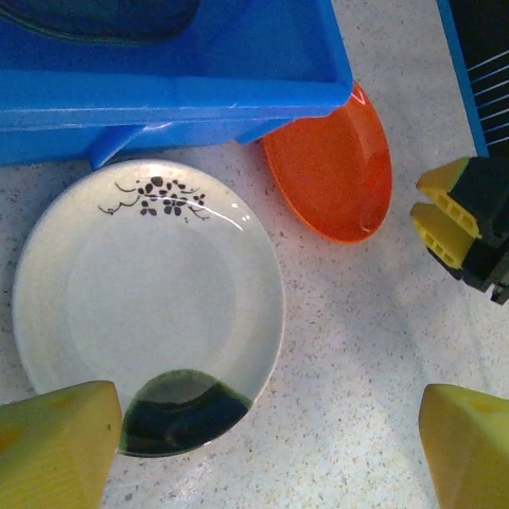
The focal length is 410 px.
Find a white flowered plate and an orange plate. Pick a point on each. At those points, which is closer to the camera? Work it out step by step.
White flowered plate: pixel (146, 302), depth ≈ 22.3 cm
Orange plate: pixel (332, 170), depth ≈ 33.7 cm
Comparison: 22.3 < 33.7
Closer to the camera: white flowered plate
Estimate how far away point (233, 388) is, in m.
0.240
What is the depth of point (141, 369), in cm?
21.6
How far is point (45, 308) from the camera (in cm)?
18.9
